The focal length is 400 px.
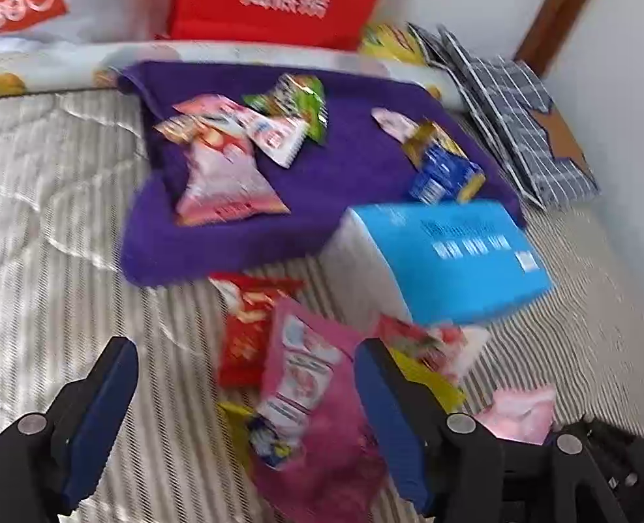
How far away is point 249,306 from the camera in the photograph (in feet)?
0.694

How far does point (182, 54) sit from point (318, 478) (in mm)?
355

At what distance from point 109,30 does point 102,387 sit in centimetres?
36.5

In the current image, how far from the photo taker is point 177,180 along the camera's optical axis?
24.1 cm

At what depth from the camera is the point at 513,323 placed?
1.051ft

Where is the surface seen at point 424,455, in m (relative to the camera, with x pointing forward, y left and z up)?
(0.073, -0.022, -0.039)

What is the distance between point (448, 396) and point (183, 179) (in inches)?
8.02

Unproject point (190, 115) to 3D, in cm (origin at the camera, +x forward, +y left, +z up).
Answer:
(24.1, 8.4, 9.6)

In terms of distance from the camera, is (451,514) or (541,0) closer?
(451,514)

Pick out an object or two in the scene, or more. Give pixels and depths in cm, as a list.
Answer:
- blue tissue pack (462,258): 24.2 cm
- red packet (250,336): 20.8 cm
- purple towel (220,247): 22.6 cm
- magenta snack bag (319,428): 15.2 cm

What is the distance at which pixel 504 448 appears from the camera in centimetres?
7.6

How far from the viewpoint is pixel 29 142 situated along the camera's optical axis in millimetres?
251

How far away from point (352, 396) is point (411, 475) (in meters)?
0.085

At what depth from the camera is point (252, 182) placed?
10.00 inches

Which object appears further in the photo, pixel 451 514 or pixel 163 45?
pixel 163 45

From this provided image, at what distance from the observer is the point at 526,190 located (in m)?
0.453

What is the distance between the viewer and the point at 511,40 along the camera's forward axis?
2.171 feet

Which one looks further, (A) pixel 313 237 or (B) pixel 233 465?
(A) pixel 313 237
